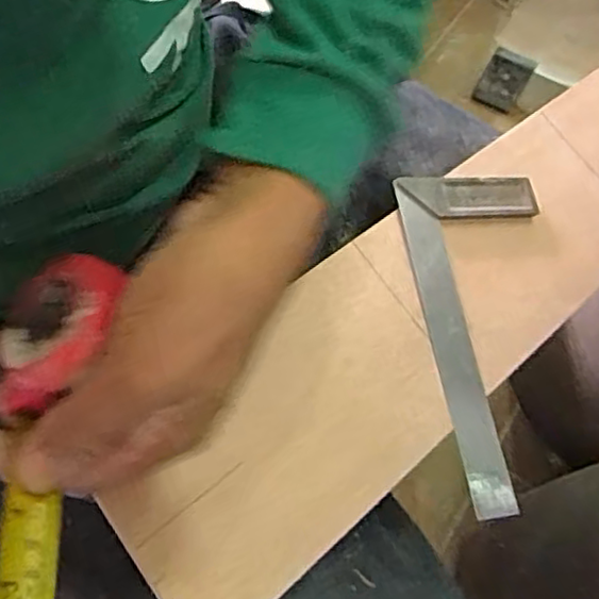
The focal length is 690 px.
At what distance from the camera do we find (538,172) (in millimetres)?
498

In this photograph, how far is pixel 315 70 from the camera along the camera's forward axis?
0.28 metres

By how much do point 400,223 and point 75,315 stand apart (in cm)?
23.9

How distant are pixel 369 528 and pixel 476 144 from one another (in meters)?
0.28

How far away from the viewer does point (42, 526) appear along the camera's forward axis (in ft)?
0.87

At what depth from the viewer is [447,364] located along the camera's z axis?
42.8 cm

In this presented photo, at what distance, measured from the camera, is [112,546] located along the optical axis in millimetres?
353

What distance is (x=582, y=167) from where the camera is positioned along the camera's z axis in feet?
1.72

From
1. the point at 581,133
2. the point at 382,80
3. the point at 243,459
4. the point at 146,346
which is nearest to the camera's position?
the point at 146,346

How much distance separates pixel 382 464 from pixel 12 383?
200mm

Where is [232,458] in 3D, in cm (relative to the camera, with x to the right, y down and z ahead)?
(-3.5, 7.9, 36.2)

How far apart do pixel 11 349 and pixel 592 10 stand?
1336 millimetres

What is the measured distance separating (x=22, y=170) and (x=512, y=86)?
1.04m

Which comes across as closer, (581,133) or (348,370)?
(348,370)

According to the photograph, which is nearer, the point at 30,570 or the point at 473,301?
the point at 30,570

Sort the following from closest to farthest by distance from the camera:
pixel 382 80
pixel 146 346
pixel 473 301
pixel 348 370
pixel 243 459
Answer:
pixel 146 346 < pixel 382 80 < pixel 243 459 < pixel 348 370 < pixel 473 301

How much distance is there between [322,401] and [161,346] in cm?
15.7

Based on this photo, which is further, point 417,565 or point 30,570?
point 417,565

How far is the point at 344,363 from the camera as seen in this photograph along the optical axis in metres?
0.40

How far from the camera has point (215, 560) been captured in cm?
34.4

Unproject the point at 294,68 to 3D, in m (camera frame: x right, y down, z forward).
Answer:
(-0.002, -0.099, 0.288)

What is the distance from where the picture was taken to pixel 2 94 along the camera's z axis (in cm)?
26.6

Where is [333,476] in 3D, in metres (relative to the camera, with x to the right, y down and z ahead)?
(0.016, 0.090, 0.376)
